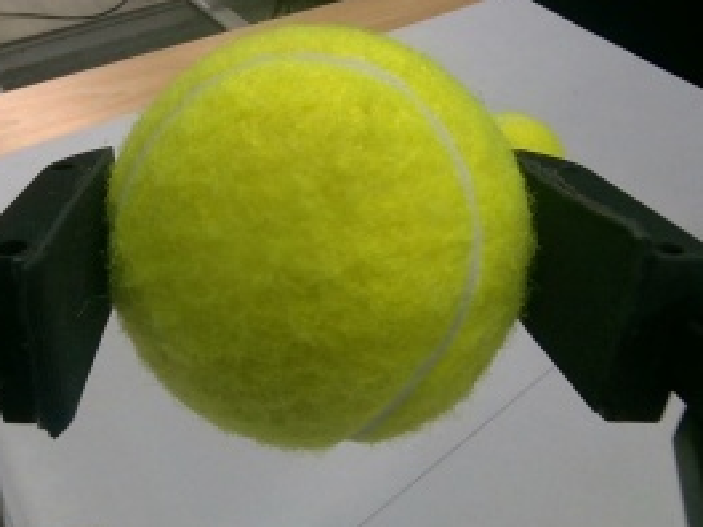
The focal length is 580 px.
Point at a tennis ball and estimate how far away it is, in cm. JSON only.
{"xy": [320, 216], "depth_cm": 7.9}
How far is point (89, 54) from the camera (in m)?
1.780
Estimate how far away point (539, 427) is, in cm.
27.0
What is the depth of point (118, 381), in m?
0.265
